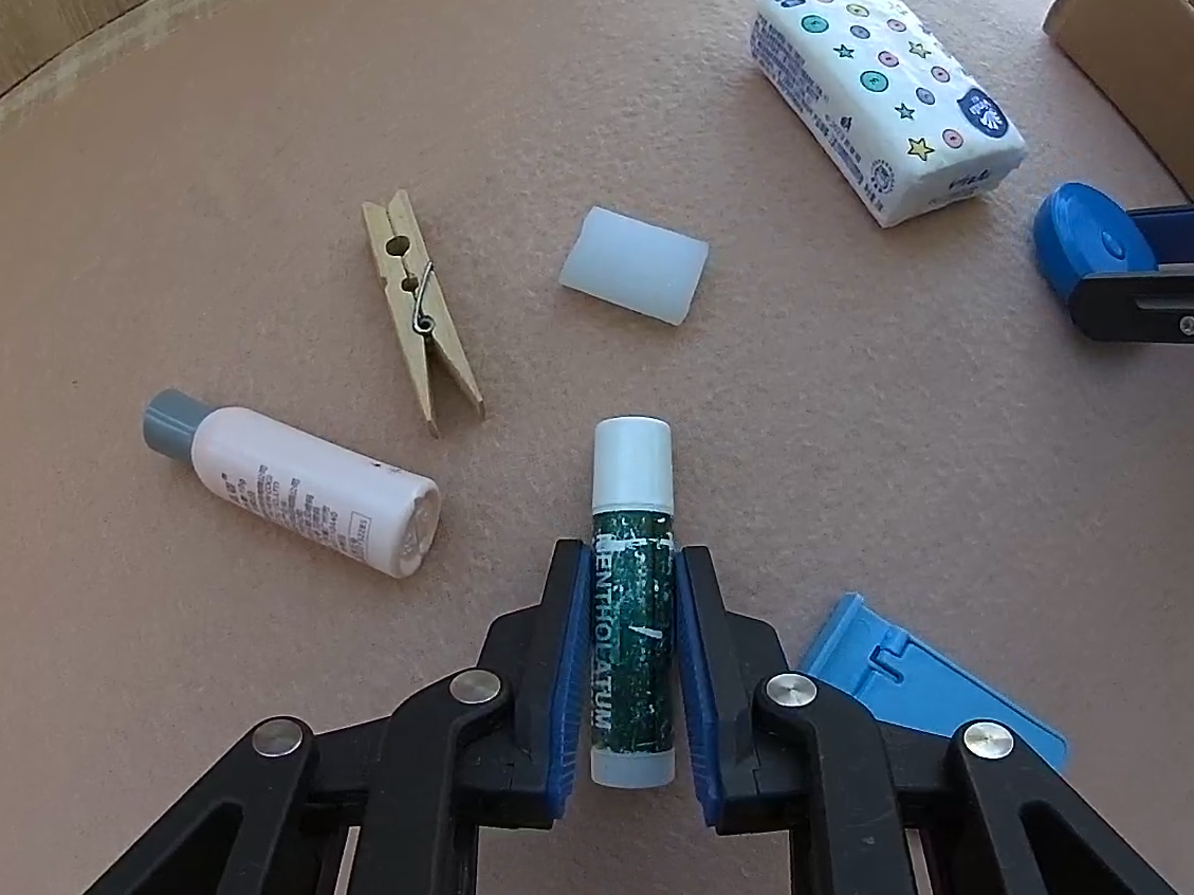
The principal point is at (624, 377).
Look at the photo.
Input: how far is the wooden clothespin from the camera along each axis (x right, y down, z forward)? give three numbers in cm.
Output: -5.4, -3.5, 14.1
